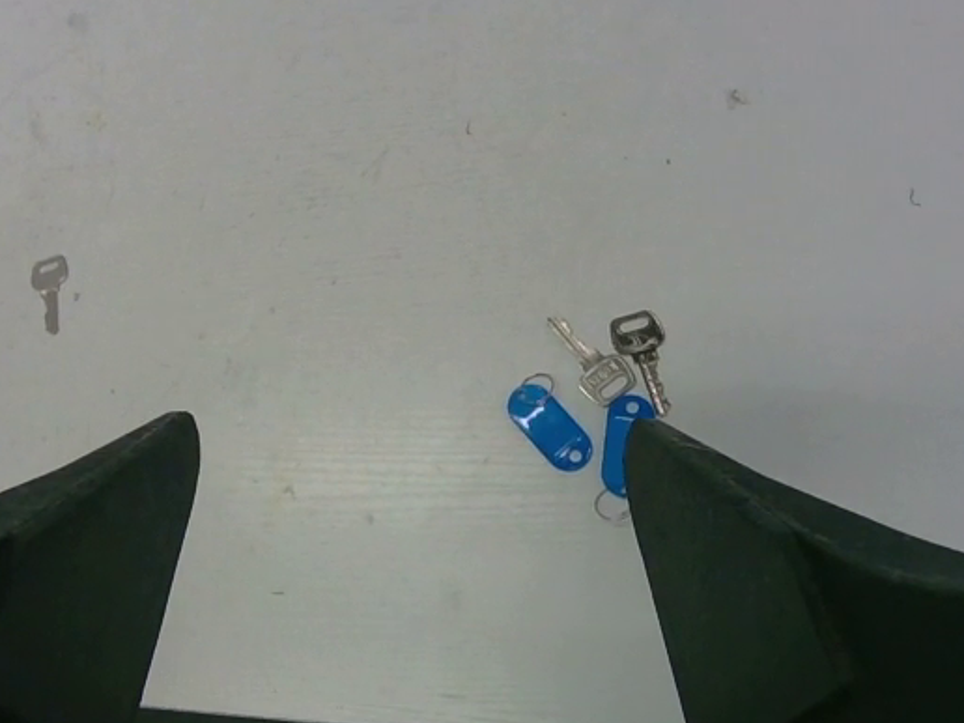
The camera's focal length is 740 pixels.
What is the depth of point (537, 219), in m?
0.391
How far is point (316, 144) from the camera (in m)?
0.440
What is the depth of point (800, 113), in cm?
37.8
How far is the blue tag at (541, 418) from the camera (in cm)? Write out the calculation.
True size ≈ 4.9 cm
Opposite edges: (516, 389), (583, 466)
Size in pixels = √((583 − 516)² + (466 − 389)²) = 102 px
Depth = focal length × true size ÷ size in pixels = 740 × 4.9 ÷ 102 = 35.5 cm
